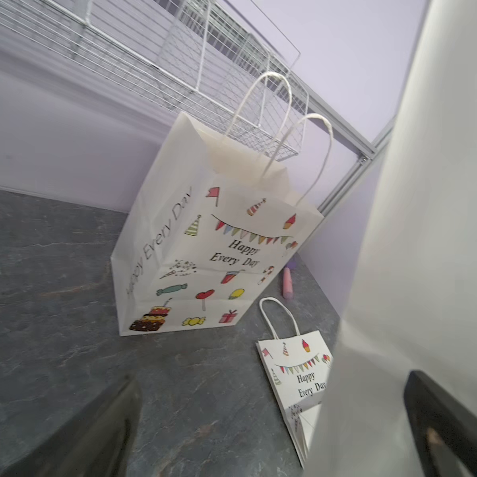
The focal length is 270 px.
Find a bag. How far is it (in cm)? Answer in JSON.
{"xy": [217, 225], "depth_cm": 32.7}
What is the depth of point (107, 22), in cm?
37.7
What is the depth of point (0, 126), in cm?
39.6
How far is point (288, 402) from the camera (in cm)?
46.7
